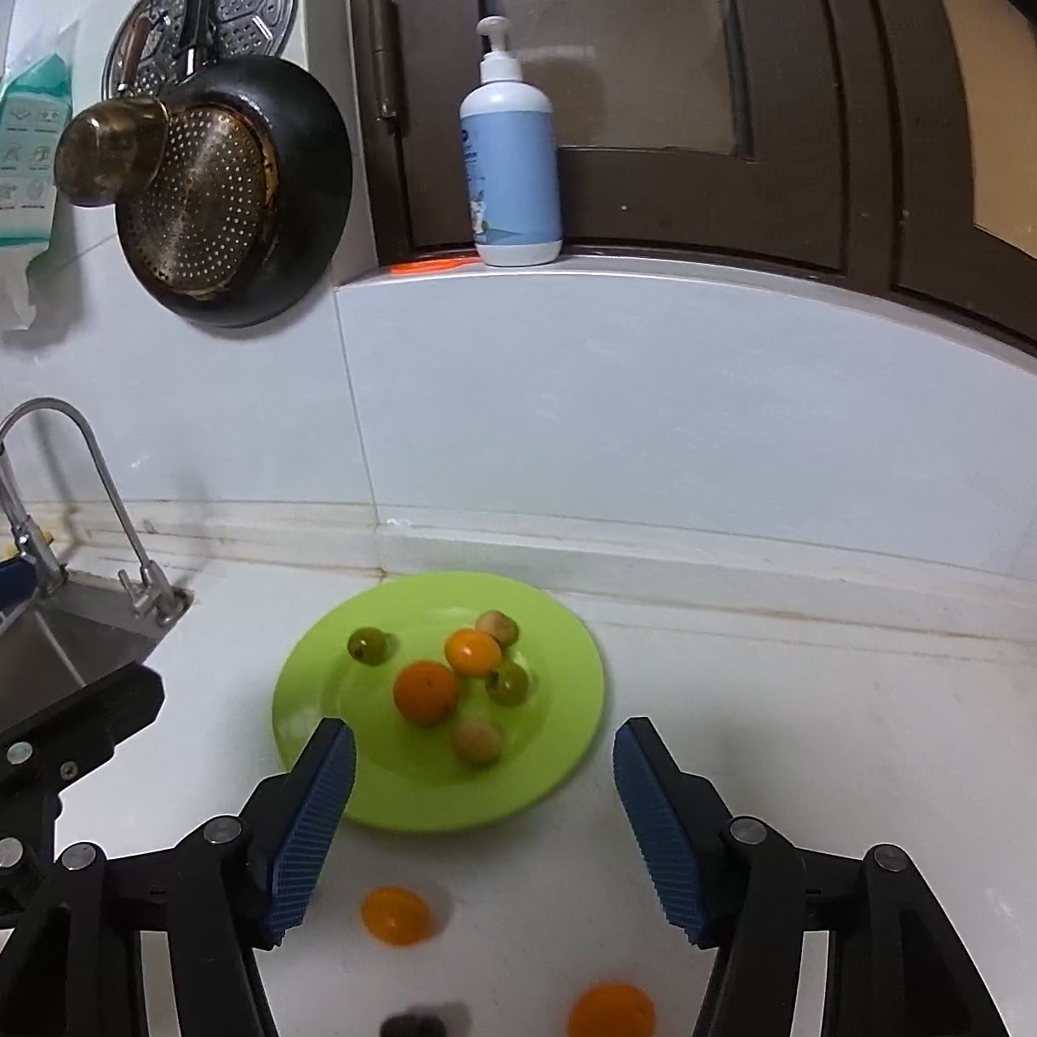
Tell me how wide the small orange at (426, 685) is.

4.1 cm

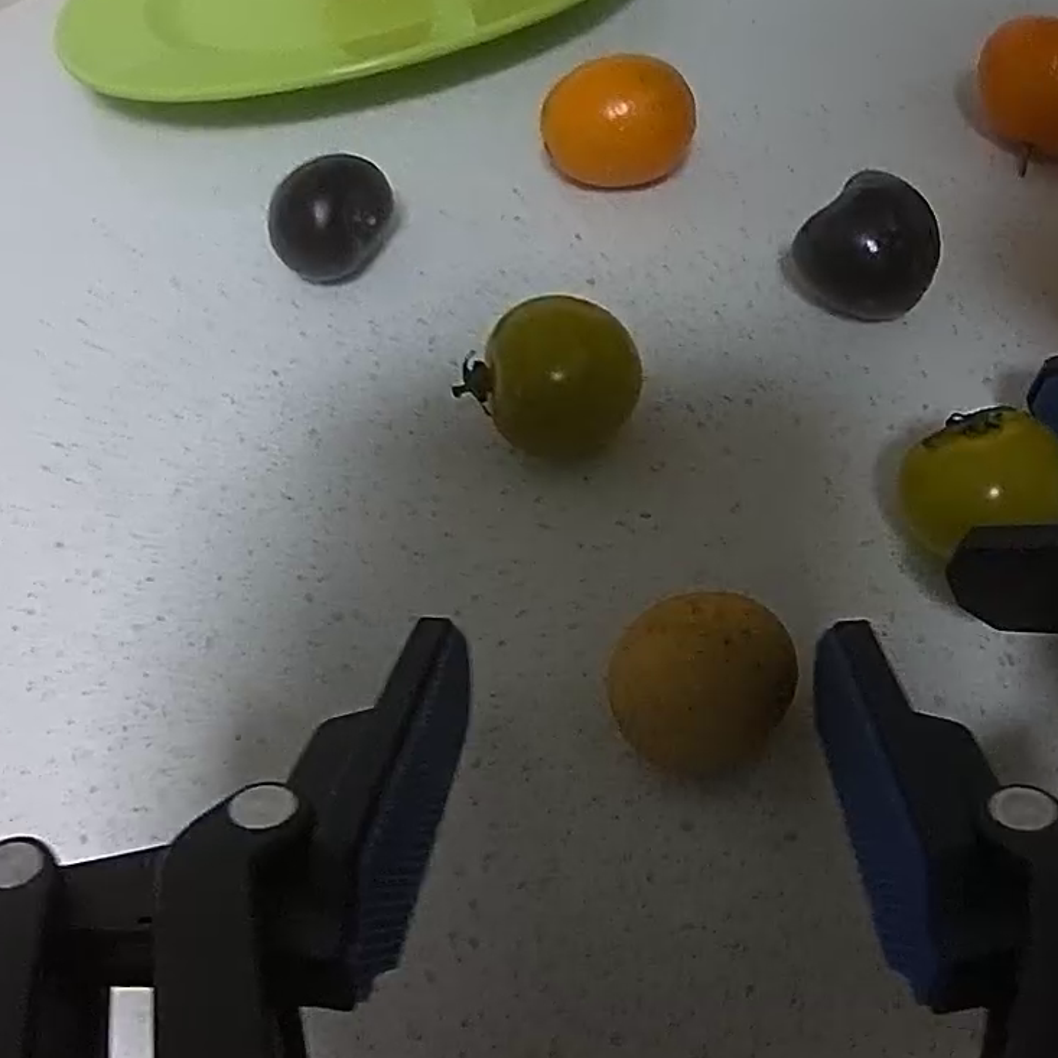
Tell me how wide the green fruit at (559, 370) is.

2.8 cm

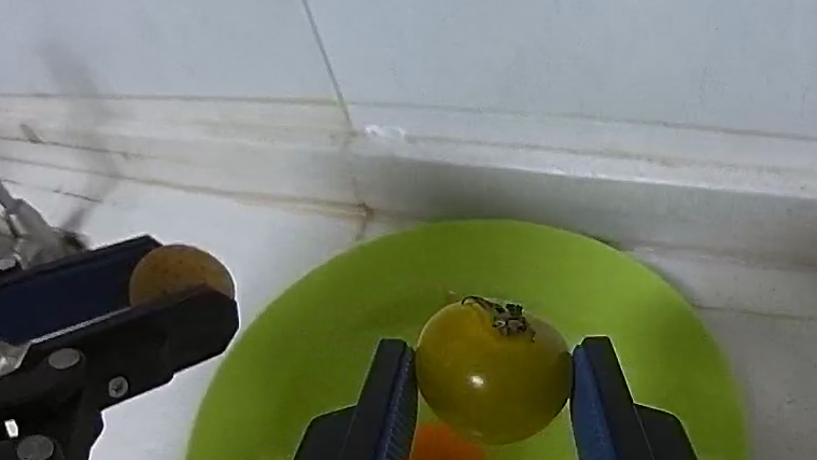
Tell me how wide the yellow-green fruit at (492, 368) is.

2.8 cm

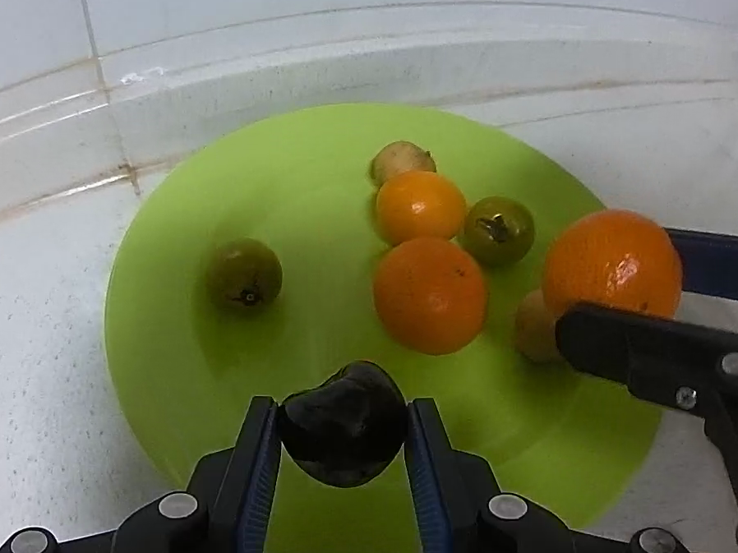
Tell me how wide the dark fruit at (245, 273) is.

2.7 cm

